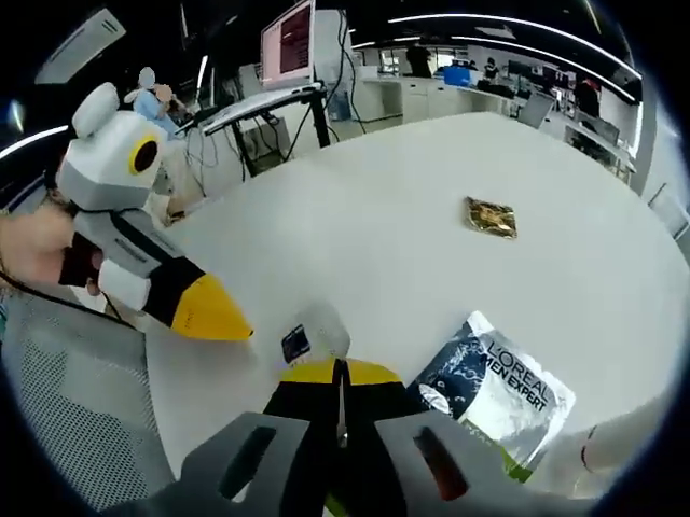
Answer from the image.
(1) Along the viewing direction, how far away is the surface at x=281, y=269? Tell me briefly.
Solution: Maybe 20.7 centimetres.
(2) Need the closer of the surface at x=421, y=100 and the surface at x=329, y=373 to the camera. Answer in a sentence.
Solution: The surface at x=329, y=373 is nearer.
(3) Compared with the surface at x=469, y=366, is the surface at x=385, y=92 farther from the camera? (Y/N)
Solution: Y
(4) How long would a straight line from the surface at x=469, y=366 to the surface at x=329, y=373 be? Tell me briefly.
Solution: Just about 9.2 centimetres.
